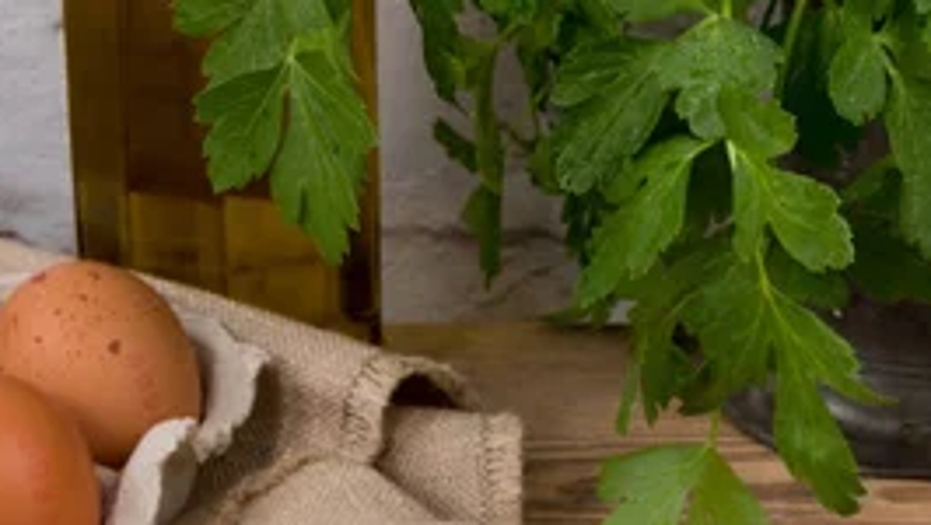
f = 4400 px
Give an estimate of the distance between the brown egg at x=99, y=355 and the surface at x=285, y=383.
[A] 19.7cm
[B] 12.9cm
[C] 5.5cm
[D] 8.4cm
C
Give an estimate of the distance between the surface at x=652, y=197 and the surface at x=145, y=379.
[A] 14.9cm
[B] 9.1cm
A
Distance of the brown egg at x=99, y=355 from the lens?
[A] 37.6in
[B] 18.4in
A
